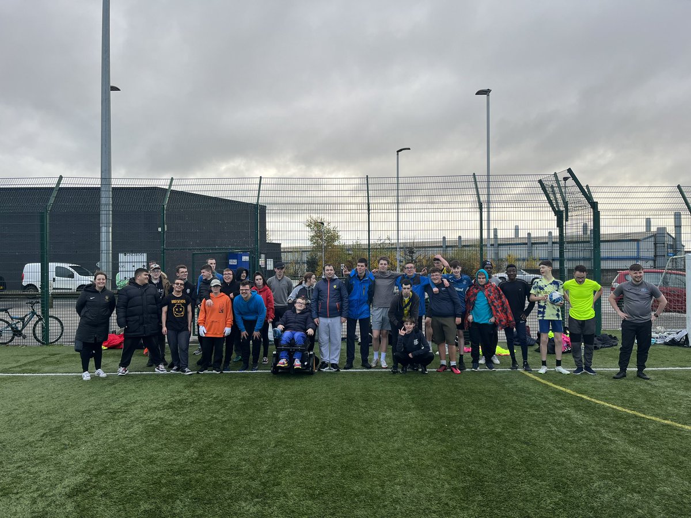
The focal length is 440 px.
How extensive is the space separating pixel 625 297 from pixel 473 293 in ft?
7.56

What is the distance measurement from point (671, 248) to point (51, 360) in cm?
1379

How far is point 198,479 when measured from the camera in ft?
11.7

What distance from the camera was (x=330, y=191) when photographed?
1015cm

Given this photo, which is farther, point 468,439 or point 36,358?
point 36,358

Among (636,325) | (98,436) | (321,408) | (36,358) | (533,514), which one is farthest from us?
(36,358)

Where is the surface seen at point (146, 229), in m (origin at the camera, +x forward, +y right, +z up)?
(10.64, -4.81, 0.70)

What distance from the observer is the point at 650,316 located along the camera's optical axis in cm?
679

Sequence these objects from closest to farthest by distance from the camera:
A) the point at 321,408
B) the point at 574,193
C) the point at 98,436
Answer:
the point at 98,436, the point at 321,408, the point at 574,193

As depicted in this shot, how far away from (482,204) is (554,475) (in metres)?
7.16

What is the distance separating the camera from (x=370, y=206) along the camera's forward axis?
399 inches

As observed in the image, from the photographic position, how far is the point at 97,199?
1045 centimetres

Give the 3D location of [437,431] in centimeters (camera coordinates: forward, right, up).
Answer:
(457, 95, -179)

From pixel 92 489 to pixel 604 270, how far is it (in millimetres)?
10564

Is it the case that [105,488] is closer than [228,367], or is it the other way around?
[105,488]

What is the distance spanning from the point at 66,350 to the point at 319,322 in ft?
19.4

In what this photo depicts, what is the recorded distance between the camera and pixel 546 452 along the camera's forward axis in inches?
159

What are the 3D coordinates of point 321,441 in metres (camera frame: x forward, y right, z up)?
(4.28, -0.23, -1.78)

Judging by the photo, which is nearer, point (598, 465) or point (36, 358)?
point (598, 465)

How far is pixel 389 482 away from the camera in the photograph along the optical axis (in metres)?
3.51

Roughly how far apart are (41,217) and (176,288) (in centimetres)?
557

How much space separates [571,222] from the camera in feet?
33.6

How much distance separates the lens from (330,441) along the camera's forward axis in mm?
4301
